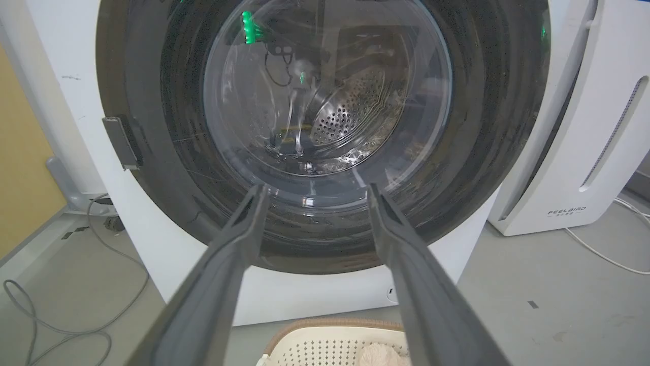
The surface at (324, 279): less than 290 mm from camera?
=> no
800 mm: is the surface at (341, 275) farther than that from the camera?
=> no
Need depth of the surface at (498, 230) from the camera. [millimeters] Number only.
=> 790
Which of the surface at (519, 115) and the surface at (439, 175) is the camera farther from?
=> surface at (439, 175)
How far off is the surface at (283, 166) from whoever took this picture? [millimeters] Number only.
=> 393
